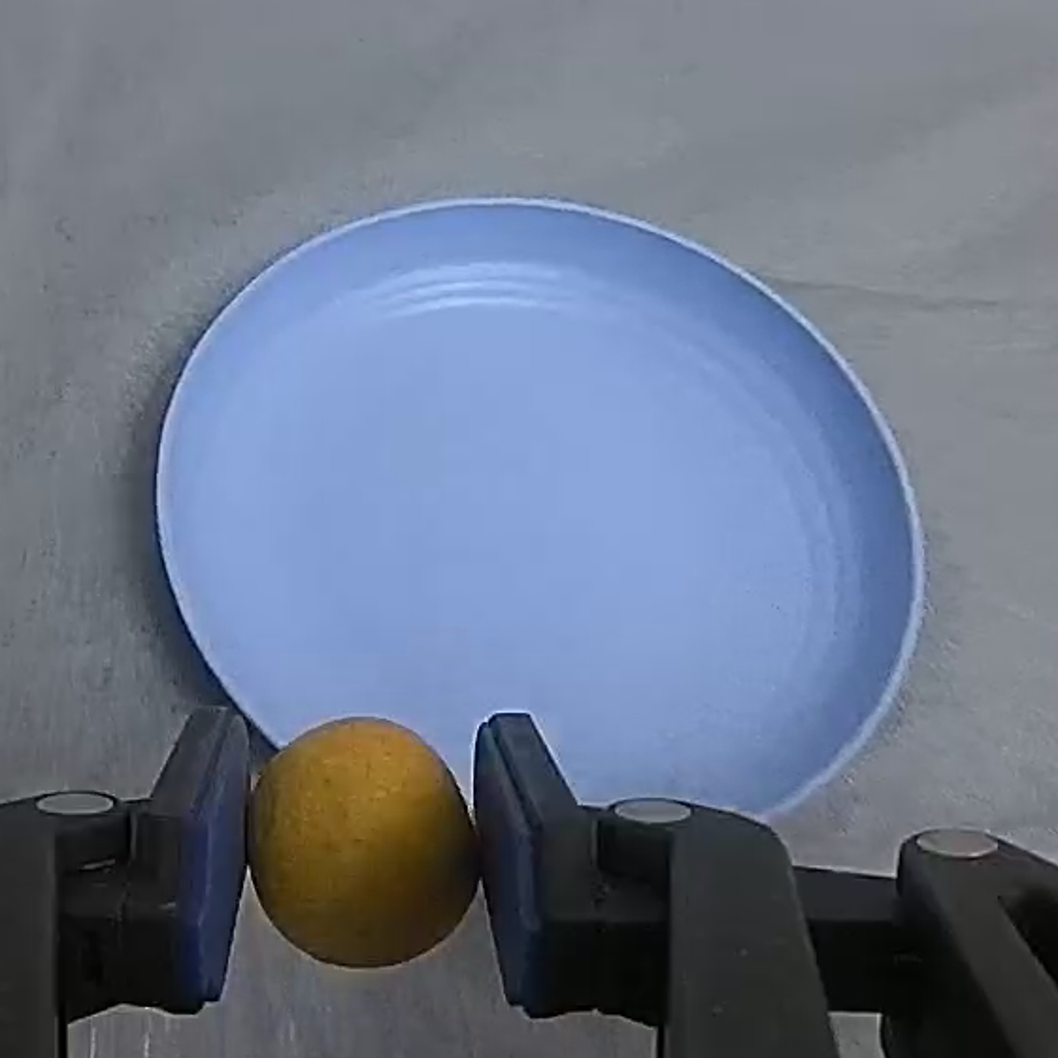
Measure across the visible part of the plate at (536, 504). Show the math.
Physical size ≈ 19.7 cm
Edge pixels: (161, 428), (925, 560)
Size in the image = √((925 − 161)² + (560 − 428)²) = 775 px
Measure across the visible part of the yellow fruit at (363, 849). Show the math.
Physical size ≈ 2.5 cm
Edge pixels: (357, 718), (369, 969)
Size in the image = √((369 − 357)² + (969 − 718)²) = 251 px
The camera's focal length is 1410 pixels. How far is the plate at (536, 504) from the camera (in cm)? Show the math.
Depth = focal length × physical size ÷ size in the image = 1410 × 19.7 ÷ 775 = 35.8 cm
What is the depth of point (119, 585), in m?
0.34
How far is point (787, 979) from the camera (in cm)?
7.7
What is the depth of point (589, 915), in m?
0.10
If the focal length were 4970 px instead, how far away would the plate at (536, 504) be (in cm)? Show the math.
Depth = focal length × physical size ÷ size in the image = 4970 × 19.7 ÷ 775 = 126.3 cm
